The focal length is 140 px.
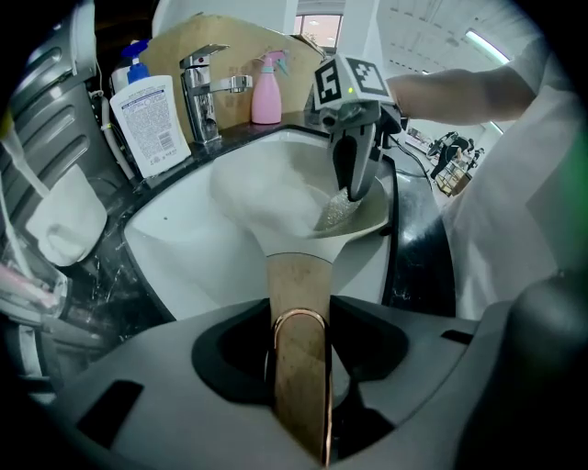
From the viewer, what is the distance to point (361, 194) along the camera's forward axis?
0.572 ft

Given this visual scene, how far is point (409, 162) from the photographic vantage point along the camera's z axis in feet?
0.960

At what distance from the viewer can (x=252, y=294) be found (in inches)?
6.11

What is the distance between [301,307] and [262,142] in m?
0.340

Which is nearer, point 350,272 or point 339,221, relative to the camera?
point 350,272

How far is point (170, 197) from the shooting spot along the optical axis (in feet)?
0.575

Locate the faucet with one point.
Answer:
(203,87)

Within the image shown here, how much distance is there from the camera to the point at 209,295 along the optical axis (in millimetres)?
146

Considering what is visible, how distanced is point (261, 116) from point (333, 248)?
396 millimetres

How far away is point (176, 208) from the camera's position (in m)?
0.188

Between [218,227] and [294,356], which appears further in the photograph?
[218,227]

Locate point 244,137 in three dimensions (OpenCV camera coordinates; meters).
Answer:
(-0.110, -0.207, 0.257)

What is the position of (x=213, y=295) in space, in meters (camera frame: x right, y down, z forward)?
(-0.100, 0.077, 0.147)

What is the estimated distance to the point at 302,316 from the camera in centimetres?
7.5

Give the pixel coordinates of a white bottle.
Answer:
(149,118)

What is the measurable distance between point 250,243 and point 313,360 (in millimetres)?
161

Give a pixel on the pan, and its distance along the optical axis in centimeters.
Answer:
[266, 197], 27.6 centimeters

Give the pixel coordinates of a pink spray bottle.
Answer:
(266, 93)

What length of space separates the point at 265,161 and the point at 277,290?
0.912 feet

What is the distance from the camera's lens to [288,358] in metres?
0.060

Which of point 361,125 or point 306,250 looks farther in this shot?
point 361,125
